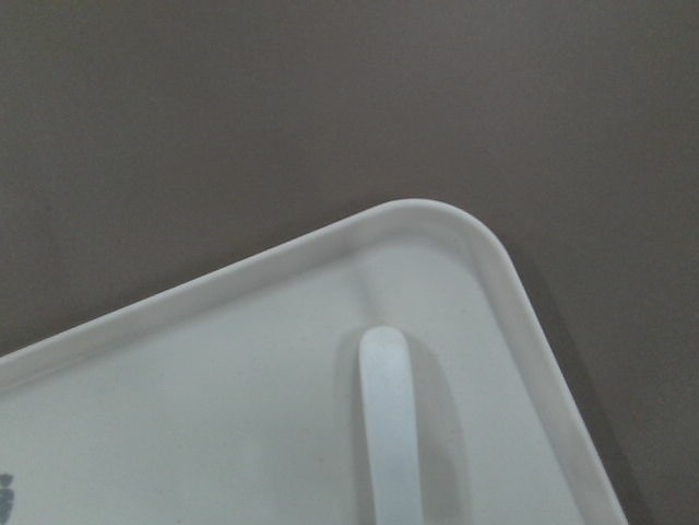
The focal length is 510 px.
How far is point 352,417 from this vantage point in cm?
17.7

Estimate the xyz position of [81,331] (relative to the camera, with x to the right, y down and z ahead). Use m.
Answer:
(-0.094, 0.023, 0.177)

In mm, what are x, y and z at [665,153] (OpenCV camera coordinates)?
(115, -41, 184)

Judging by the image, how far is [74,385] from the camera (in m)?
0.182

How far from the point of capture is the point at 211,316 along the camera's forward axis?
0.598 ft

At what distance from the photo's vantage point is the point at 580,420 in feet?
0.549

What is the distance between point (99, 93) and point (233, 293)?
0.095 metres

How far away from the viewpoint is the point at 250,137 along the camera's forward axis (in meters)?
0.191

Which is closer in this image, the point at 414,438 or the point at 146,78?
the point at 414,438

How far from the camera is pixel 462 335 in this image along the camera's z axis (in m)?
0.178

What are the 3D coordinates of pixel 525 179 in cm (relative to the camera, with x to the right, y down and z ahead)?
(6.4, -3.1, 18.5)

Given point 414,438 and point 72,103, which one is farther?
point 72,103

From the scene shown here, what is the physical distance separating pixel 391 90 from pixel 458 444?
0.130 metres

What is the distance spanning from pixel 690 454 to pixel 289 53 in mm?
202

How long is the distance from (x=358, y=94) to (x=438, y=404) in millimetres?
117

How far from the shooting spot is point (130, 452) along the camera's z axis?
179 mm

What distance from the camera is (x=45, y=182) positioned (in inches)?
7.59

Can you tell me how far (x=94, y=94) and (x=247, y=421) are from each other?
0.450ft

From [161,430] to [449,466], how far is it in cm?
10.1

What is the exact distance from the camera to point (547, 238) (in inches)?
7.17
